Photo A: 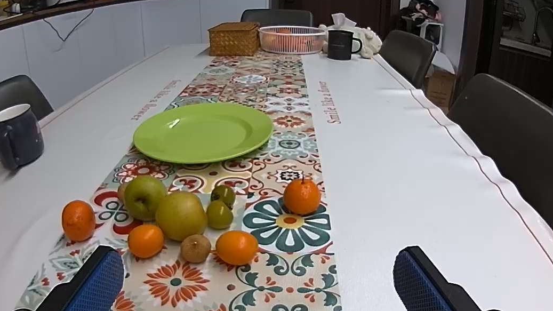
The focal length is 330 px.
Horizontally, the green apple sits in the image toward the left.
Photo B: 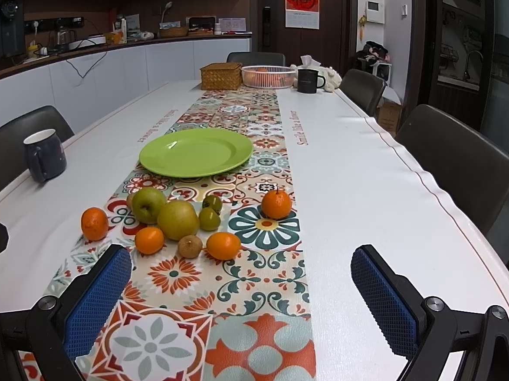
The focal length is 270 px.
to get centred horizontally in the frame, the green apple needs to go right.
